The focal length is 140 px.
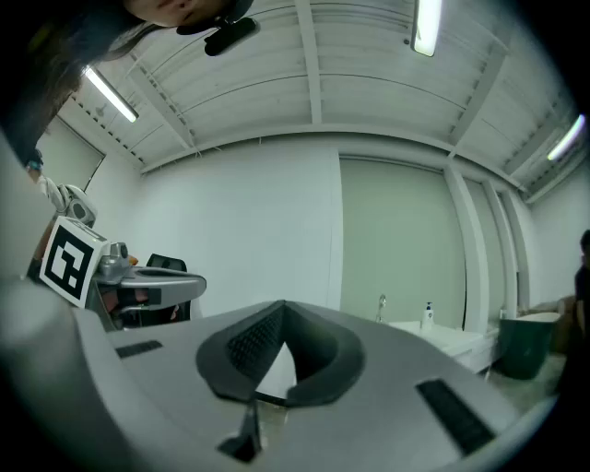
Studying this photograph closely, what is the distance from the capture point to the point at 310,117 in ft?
4.155

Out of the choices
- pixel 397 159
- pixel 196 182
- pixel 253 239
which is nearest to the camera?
pixel 253 239

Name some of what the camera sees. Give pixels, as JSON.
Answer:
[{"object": "soap bottle", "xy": [426, 313]}]

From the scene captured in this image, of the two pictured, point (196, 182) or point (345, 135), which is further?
point (196, 182)

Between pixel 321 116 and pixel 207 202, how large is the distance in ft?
4.975

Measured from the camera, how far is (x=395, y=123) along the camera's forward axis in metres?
1.141

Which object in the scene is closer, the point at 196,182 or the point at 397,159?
the point at 397,159

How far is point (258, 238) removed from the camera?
3.775ft

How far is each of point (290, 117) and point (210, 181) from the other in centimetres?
120.2

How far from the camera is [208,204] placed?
54.56 inches

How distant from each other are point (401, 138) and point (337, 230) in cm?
153.3

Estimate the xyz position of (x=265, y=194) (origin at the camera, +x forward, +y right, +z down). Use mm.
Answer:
(1278, -251, -386)

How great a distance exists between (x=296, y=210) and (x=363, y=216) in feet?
2.115

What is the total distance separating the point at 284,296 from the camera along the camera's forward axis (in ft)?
3.189

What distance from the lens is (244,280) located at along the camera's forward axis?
106.1cm

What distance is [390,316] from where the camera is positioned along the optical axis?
0.921 m

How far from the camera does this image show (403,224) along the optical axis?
3.723 ft

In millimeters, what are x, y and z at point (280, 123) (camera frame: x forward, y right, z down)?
(1336, -123, -1272)
